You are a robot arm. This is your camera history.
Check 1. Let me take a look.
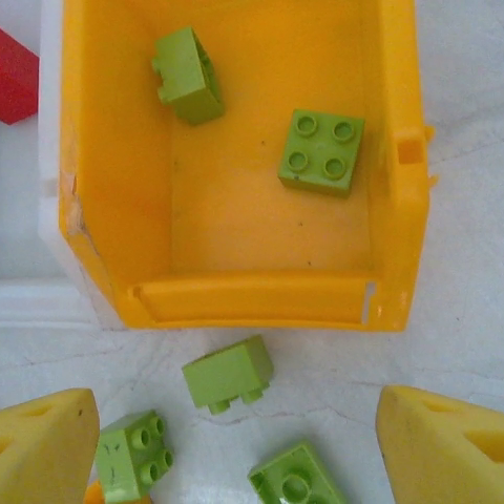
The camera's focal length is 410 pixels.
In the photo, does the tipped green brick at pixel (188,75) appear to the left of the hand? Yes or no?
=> Yes
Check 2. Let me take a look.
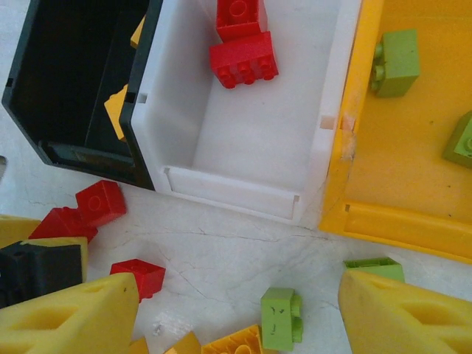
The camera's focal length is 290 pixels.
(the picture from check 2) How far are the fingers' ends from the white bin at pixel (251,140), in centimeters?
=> Roughly 16 cm
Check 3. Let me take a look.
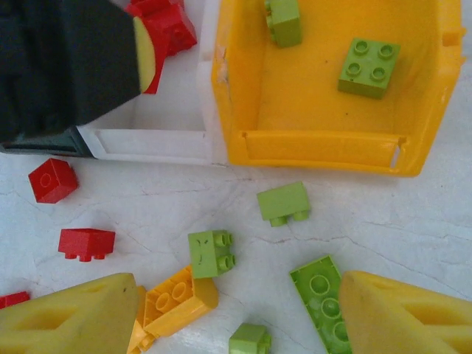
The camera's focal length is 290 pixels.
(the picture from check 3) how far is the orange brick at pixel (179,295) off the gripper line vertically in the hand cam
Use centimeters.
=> 10 cm down
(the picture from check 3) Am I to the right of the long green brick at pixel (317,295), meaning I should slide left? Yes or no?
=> No
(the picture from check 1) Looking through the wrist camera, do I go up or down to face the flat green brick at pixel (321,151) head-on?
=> Up
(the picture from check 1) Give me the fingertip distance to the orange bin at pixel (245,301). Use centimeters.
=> Roughly 7 cm
